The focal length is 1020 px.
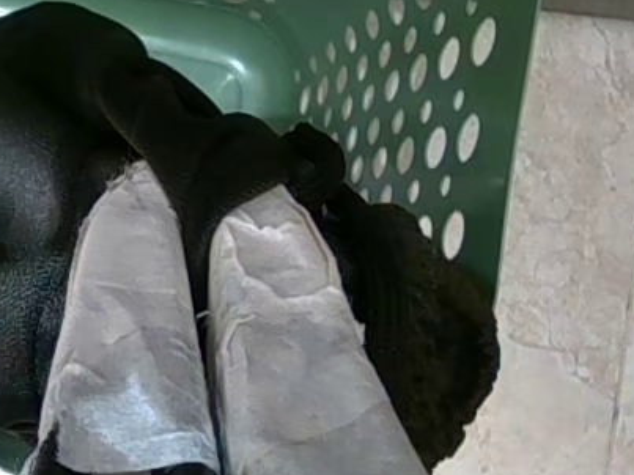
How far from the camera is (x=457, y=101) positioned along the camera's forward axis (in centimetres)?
43.9

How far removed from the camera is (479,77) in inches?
16.71

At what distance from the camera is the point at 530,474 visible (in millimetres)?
712

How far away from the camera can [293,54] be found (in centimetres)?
63.8

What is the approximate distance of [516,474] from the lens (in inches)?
27.95

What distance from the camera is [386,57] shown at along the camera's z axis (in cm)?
51.9
